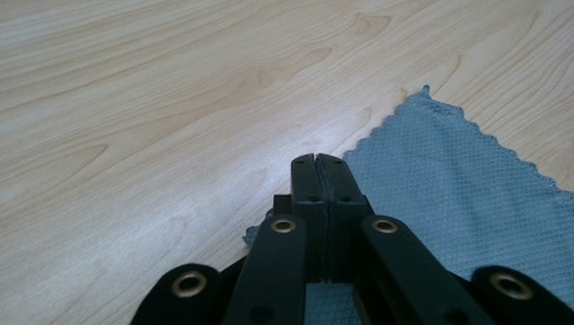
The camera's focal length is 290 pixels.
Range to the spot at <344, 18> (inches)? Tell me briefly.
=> Its depth is about 9 in.
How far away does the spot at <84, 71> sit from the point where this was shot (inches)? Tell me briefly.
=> Estimated at 7 in.
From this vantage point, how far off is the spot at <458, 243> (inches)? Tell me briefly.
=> Looks like 6 in.
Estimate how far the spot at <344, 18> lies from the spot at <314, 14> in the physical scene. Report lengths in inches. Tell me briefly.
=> The distance is about 1 in.
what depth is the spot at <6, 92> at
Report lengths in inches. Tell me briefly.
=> The camera is 7 in from the spot at <6, 92>.
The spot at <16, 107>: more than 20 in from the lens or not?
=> no
